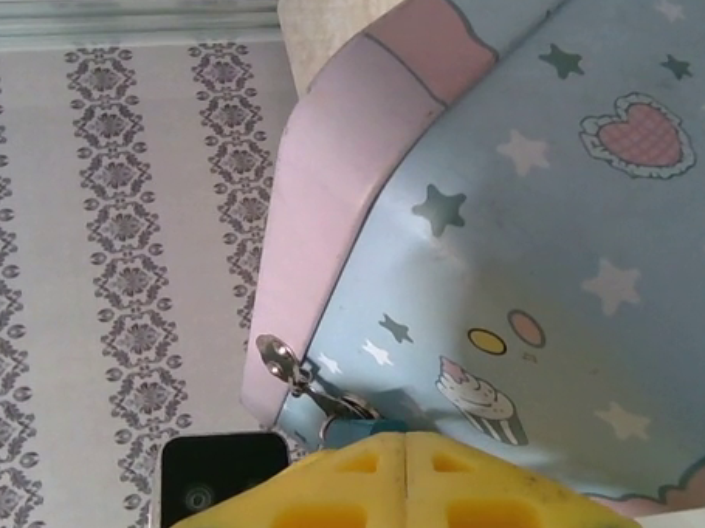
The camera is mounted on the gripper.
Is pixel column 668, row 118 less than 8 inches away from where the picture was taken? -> yep
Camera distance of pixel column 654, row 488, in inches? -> Pixel column 654, row 488 sits about 3.1 inches away.
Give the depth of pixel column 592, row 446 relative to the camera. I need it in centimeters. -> 8.1 centimeters from the camera.
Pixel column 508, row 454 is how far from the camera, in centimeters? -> I'd estimate 9.5 centimeters.
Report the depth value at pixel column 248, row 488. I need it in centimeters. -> Roughly 20.8 centimeters.
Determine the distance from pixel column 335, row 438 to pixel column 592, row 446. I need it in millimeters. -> Straight line: 55 millimeters.
